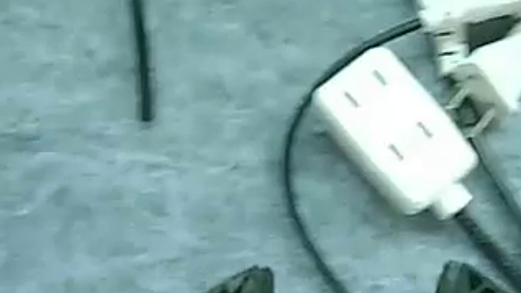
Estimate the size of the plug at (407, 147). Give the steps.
True size: about 5.8 cm
Edges: (342, 69), (459, 208)
Apparent size = sqrt((459 - 342)^2 + (208 - 69)^2) = 182 px
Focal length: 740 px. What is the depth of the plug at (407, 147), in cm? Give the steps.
Depth = focal length * true size / apparent size = 740 * 5.8 / 182 = 23.6 cm
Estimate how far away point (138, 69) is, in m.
0.255
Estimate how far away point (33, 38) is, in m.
0.257
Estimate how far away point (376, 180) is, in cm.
23.7
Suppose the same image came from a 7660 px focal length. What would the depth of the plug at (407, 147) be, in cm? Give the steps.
Depth = focal length * true size / apparent size = 7660 * 5.8 / 182 = 244.1 cm
